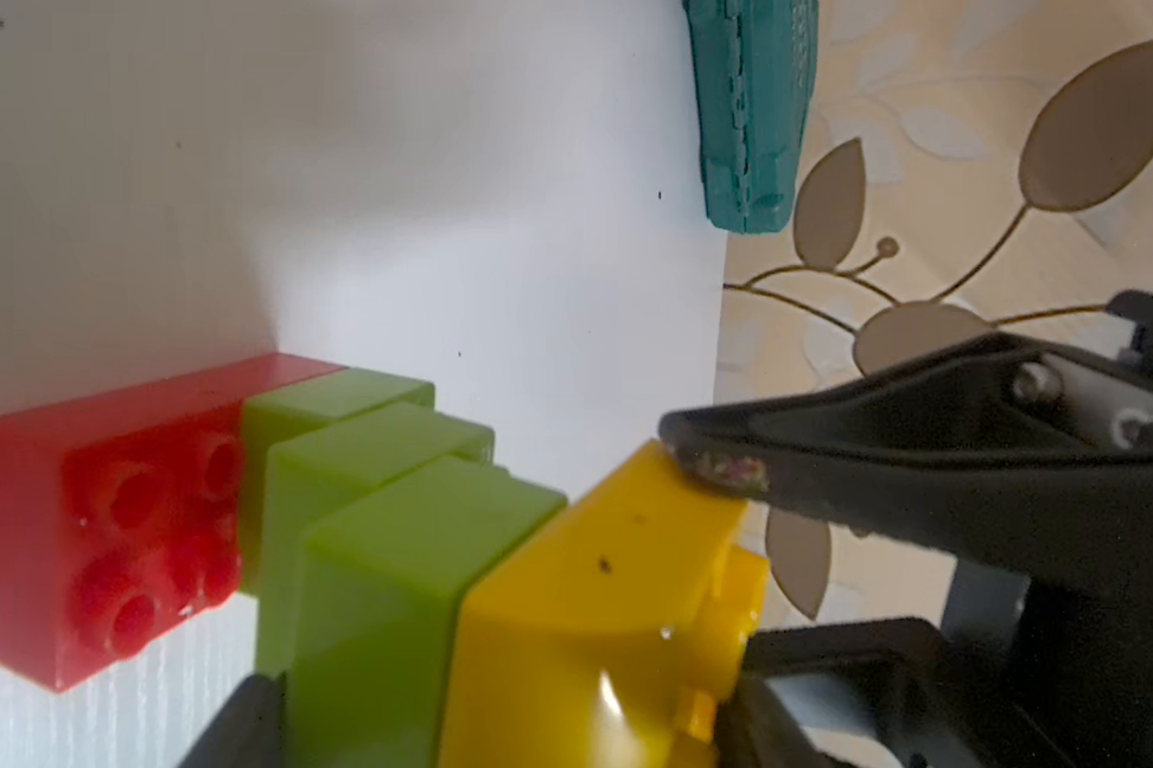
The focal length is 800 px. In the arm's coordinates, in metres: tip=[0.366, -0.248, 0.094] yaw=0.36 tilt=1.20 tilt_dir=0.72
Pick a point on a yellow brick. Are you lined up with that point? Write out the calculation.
Yellow brick: at (578, 691)
Where the gripper would land, going straight down: (505, 717)
Gap right in the image ≈ -0.013 m, after correcting for the viewing angle (in raw pixels, the point is right of the landing spot)
Gap up in the image ≈ 0.016 m
Image right, in the arm's axes = (cos(yaw), sin(yaw)) = (cos(0.36), sin(0.36)) = (0.936, 0.352)
Image up, in the arm's axes = (-sin(yaw), cos(yaw)) = (-0.352, 0.936)
Move = gap right × image right + gap up × image up = -0.013 × (0.936, 0.352) + 0.016 × (-0.352, 0.936) = (-0.018, 0.010) m
Target = tip + move = (0.366, -0.248) + (-0.018, 0.010) = (0.348, -0.238) m
Distance to move = √((-0.018)² + 0.010²) = 0.021 m
Lined up (within 0.02 m)? 0.021 ≥ 0.02, so no
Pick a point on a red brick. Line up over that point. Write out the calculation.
Red brick: at (108, 520)
Where the gripper would land, going straight down: (505, 717)
Gap right in the image ≈ -0.007 m
Gap up in the image ≈ 0.018 m
Image right, in the arm's axes = (cos(yaw), sin(yaw)) = (cos(0.36), sin(0.36)) = (0.936, 0.352)
Image up, in the arm's axes = (-sin(yaw), cos(yaw)) = (-0.352, 0.936)
Move = gap right × image right + gap up × image up = -0.007 × (0.936, 0.352) + 0.018 × (-0.352, 0.936) = (-0.013, 0.014) m
Target = tip + move = (0.366, -0.248) + (-0.013, 0.014) = (0.353, -0.234) m
Distance to move = √((-0.013)² + 0.014²) = 0.019 m
Lined up before moving (within 0.02 m)? 0.019 < 0.02, so yes
